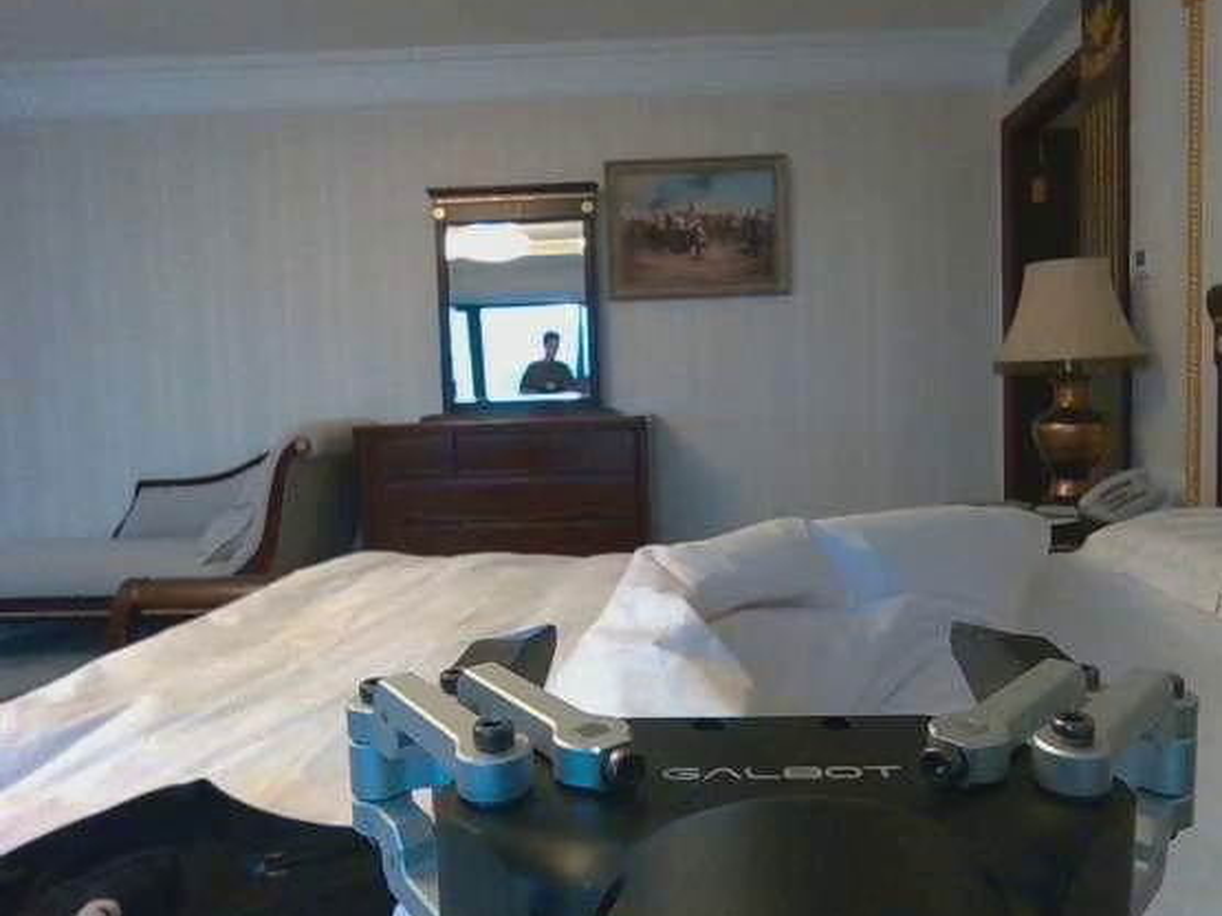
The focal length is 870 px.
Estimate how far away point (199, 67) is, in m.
3.77
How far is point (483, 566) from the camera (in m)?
1.74
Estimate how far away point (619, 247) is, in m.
3.81
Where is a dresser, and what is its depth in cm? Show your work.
Pixel: (476, 485)
Edge pixels: (362, 484), (648, 484)
Size in the image = 648 - 362 = 286 px
Physical size ≈ 112.5 cm
Depth = focal length * physical size / size in the image = 870 * 112.5 / 286 = 342.2 cm
